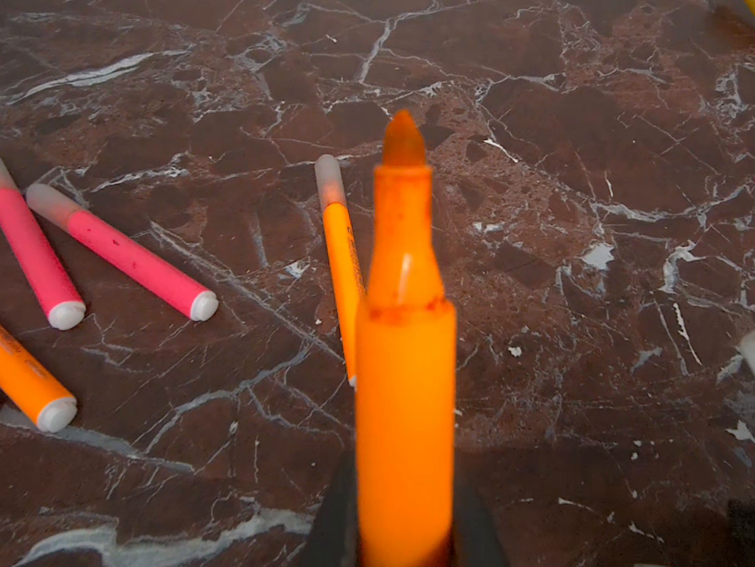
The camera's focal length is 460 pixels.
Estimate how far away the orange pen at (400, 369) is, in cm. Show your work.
Physical span ~ 1.4 cm
Edges: (357, 369), (455, 369)
Span in the image = 455 - 357 = 98 px
Distance from the camera = focal length * physical span / span in the image = 460 * 1.4 / 98 = 6.6 cm
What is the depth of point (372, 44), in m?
0.369
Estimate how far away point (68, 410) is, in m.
0.200
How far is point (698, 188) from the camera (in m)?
0.295
